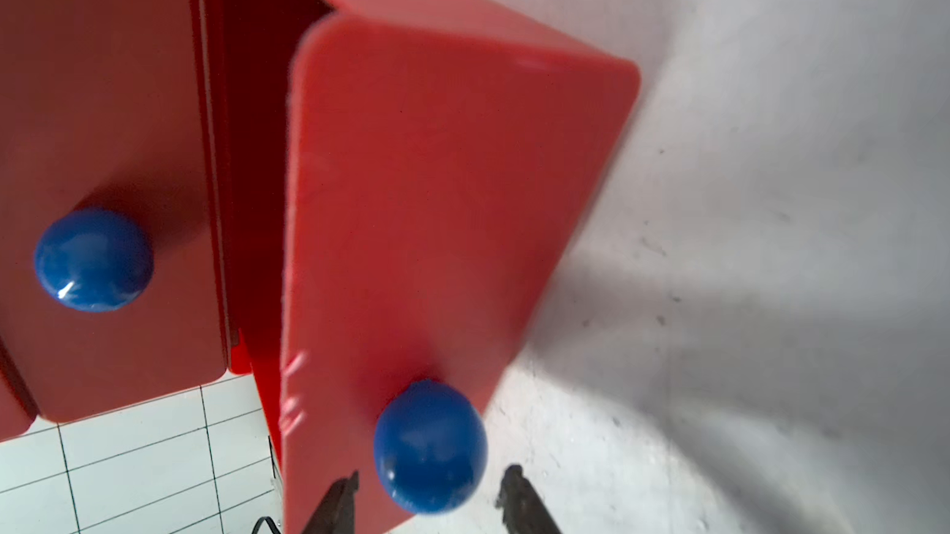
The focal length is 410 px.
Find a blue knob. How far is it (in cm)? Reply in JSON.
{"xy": [93, 255], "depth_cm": 12.5}
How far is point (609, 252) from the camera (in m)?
0.101
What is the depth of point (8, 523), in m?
0.527
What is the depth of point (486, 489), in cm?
16.5
